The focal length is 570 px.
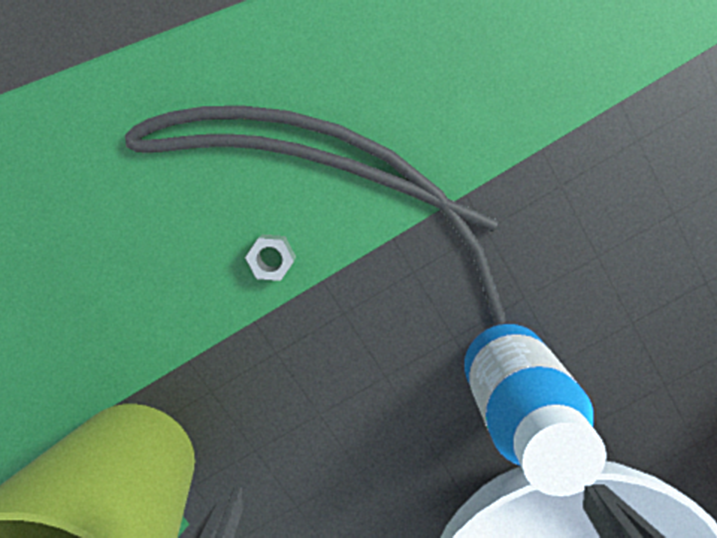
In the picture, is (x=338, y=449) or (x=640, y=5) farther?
(x=338, y=449)

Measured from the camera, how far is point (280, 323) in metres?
0.28

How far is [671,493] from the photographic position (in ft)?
0.81

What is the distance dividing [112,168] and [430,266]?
156 millimetres

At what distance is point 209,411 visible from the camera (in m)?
0.30

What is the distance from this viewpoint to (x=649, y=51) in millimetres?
253

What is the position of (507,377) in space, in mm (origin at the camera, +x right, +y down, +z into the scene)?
(61, 45, 236)

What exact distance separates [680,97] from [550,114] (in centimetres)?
5.9

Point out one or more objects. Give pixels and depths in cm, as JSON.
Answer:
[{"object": "cup", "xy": [93, 484], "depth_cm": 21.9}, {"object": "bottle", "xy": [534, 410], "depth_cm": 21.6}, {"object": "nut", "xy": [265, 269], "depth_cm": 27.0}]

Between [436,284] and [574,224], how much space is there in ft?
0.23

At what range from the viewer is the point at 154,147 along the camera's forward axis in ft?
0.85

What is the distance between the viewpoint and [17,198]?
0.27 meters

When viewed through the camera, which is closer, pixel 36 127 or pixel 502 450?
pixel 502 450

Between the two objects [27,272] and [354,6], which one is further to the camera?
[27,272]

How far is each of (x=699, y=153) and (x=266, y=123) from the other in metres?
0.20

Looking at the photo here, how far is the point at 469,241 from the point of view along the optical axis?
26.8cm

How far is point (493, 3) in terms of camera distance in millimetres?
248

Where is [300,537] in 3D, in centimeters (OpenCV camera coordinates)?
(-3.1, 14.7, 31.5)
